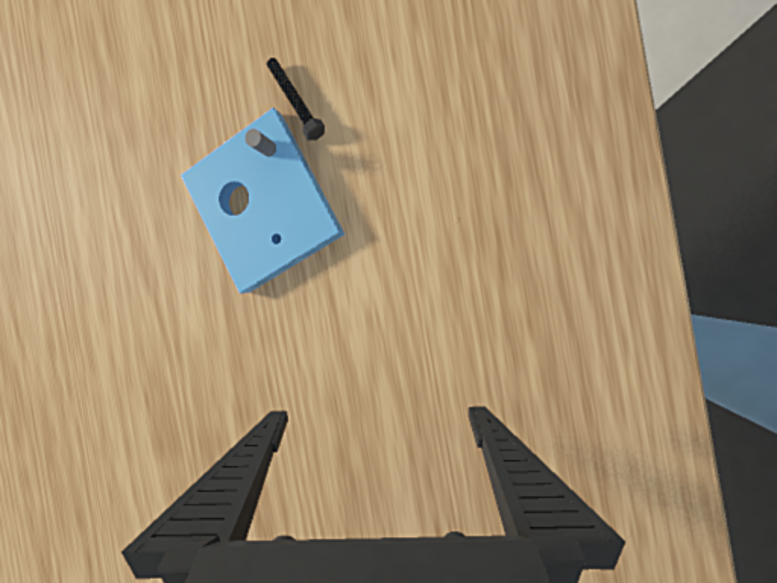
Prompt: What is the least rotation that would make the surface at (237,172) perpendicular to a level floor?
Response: 90°

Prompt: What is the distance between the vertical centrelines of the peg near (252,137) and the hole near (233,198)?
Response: 3.0 cm

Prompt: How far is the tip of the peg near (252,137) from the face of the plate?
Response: 1.3 cm

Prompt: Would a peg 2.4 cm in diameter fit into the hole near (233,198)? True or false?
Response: False

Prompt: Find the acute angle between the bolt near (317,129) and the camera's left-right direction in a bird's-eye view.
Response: 57°

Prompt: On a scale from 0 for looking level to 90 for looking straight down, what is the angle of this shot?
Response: 78°

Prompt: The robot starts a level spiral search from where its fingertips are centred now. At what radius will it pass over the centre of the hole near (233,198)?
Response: 12.0 cm

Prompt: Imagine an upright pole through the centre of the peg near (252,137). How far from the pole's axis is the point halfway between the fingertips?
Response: 12.7 cm

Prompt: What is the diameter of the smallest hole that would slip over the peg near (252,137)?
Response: 0.8 cm

